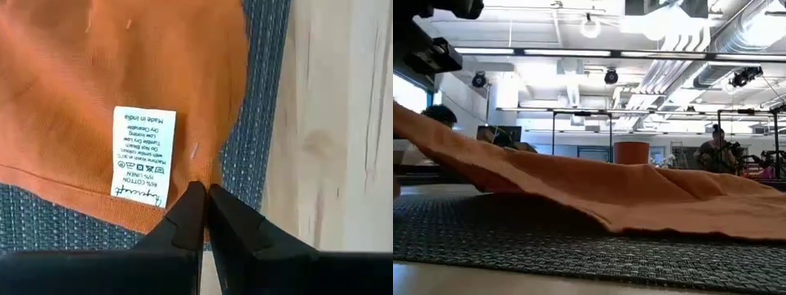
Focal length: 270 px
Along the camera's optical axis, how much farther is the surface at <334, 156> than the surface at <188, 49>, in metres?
0.074
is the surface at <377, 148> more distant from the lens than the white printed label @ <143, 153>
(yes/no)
Yes
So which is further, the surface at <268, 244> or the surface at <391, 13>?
surface at <391, 13>
